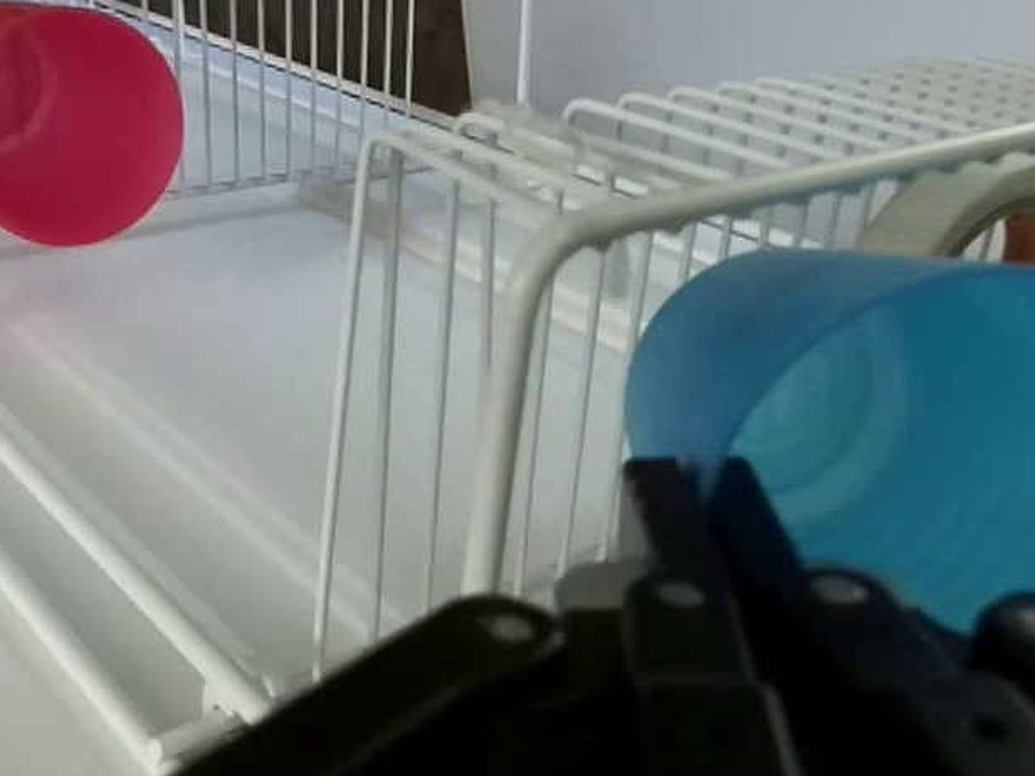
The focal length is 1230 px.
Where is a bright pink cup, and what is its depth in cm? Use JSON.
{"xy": [37, 84], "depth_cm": 41.6}
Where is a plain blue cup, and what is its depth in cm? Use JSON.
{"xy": [971, 417], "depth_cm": 19.7}
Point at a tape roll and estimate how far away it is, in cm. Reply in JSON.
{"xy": [1024, 190], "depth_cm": 31.2}
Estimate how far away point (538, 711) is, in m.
0.118
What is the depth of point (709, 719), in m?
0.098
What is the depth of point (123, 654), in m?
0.289
